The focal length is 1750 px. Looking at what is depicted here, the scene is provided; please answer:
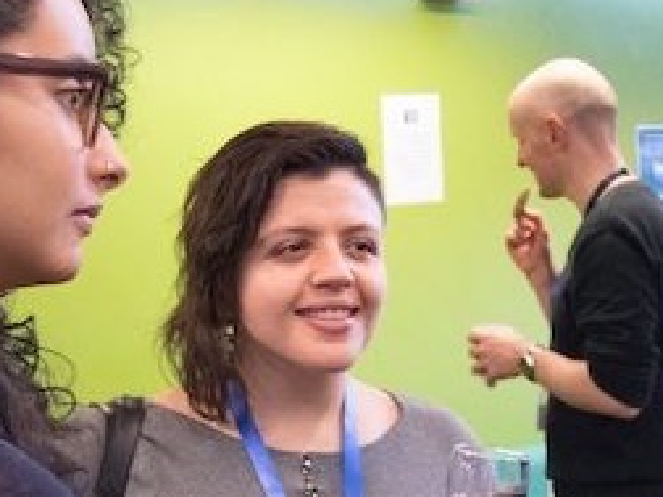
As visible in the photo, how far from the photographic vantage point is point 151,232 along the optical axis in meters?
5.72

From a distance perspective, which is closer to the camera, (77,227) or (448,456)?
(77,227)

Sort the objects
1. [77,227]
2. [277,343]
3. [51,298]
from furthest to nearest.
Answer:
[51,298], [277,343], [77,227]

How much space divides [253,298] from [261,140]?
257mm

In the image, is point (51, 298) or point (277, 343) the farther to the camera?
point (51, 298)

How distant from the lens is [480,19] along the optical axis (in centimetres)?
652

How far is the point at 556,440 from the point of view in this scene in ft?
13.8

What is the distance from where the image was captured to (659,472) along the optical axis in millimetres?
4128

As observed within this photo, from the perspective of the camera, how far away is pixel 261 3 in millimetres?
5946

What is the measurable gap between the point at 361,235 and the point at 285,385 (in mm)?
257

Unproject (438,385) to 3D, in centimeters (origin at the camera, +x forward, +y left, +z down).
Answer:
(643, -39, 51)

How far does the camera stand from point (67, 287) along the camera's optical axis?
544 cm

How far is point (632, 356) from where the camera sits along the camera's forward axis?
398 centimetres

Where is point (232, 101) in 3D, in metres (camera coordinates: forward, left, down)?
(5.91, 0.32, -0.49)

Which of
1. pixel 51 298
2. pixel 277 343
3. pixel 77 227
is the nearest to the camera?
pixel 77 227

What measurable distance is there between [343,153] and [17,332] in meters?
0.89

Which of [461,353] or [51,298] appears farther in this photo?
[461,353]

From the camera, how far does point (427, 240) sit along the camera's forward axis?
639cm

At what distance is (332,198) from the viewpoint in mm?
2567

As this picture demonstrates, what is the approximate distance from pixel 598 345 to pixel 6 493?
3.00m

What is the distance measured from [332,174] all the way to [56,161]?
4.18 feet

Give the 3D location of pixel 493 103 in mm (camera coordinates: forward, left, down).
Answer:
(6558, -609, -544)

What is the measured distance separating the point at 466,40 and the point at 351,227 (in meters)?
4.02
